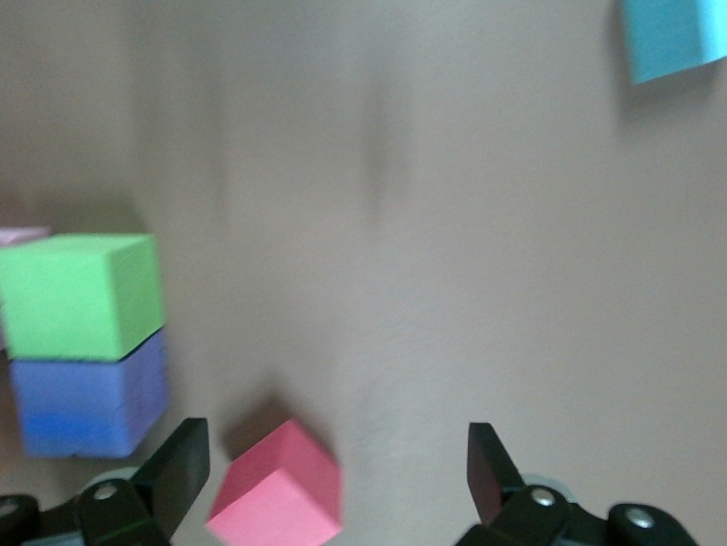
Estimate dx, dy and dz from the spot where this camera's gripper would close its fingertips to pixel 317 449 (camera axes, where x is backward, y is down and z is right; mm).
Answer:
(-156, 63, -26)

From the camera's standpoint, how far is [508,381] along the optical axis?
0.318 metres

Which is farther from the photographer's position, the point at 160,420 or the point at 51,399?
the point at 160,420

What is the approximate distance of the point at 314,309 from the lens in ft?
0.983

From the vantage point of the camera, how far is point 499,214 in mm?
289

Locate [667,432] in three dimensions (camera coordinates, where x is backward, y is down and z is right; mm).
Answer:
(-334, 119, 230)

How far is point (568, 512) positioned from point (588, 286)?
23.5 cm

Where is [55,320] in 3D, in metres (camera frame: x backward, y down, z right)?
(-0.233, 0.023, -0.167)

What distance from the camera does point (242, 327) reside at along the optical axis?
30.1 centimetres

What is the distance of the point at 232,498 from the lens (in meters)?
0.270

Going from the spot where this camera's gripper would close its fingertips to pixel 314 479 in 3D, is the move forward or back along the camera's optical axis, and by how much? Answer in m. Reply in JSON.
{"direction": "forward", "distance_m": 0.121}

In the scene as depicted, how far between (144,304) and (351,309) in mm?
130

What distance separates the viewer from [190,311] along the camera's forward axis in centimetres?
29.7

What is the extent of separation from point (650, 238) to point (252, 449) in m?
0.315

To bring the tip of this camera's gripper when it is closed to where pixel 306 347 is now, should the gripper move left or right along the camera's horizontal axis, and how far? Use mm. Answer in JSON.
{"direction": "left", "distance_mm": 32}

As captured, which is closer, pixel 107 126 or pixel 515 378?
pixel 107 126

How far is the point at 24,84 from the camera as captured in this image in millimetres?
259

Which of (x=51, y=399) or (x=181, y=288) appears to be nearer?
(x=51, y=399)

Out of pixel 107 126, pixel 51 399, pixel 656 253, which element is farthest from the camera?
pixel 656 253

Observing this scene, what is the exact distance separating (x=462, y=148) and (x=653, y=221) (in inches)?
5.54

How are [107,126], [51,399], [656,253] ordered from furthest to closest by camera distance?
[656,253] → [107,126] → [51,399]

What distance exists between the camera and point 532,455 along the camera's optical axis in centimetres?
33.4

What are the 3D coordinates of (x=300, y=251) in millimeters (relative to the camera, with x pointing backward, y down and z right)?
(-290, -17, -44)

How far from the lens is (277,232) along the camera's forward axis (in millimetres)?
286

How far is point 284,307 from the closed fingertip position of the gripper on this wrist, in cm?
14.8

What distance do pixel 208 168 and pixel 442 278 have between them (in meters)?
0.167

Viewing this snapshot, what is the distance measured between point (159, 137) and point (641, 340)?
0.354 m
